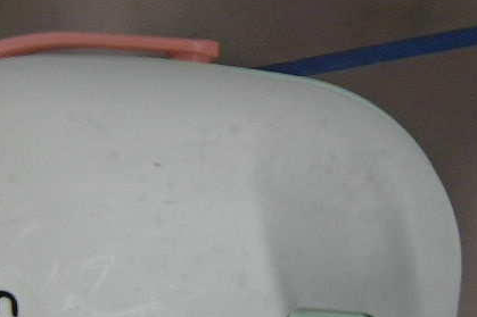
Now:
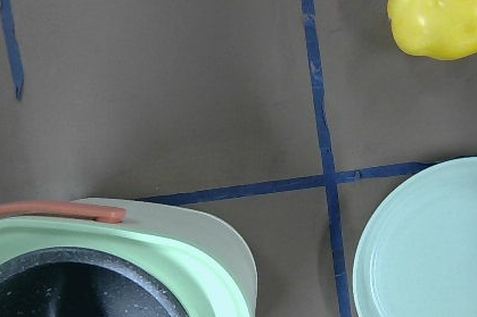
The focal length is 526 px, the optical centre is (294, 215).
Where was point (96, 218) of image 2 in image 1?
[171, 50]
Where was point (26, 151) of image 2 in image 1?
[58, 9]
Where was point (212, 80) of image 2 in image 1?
out of view
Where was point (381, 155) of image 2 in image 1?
out of view
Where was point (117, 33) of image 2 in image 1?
out of view
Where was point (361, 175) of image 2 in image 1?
out of view
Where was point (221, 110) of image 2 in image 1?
out of view
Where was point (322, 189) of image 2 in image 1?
out of view
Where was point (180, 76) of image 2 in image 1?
out of view
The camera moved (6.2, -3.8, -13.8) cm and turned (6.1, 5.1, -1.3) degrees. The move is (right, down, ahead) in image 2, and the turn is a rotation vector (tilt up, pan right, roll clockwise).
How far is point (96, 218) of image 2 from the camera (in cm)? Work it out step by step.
Same point in image 1: (171, 50)
Lens distortion: small
Corrected for the turn = (171, 50) rotated by (-6.1, -5.1, 1.3) degrees = (128, 103)
Parallax in y = 103 - 218 = -115 px
Pixels from centre = 103 - 215 = -112 px
Depth = (focal length * move down - pixels from centre * move ahead) / parallax = (526 * (-3.8) - (-112) * (-13.8)) / (-115) = (-1998.8 - 1545.6) / (-115) = -3544.4 / (-115) = 30.8 cm
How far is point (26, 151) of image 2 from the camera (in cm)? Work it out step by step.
Same point in image 1: (58, 9)
Lens distortion: small
Corrected for the turn = (58, 9) rotated by (-6.1, -5.1, 1.3) degrees = (13, 58)
Parallax in y = 58 - 151 = -93 px
Pixels from centre = 58 - 215 = -157 px
Depth = (focal length * move down - pixels from centre * move ahead) / parallax = (526 * (-3.8) - (-157) * (-13.8)) / (-93) = (-1998.8 - 2166.6) / (-93) = -4165.4 / (-93) = 44.8 cm
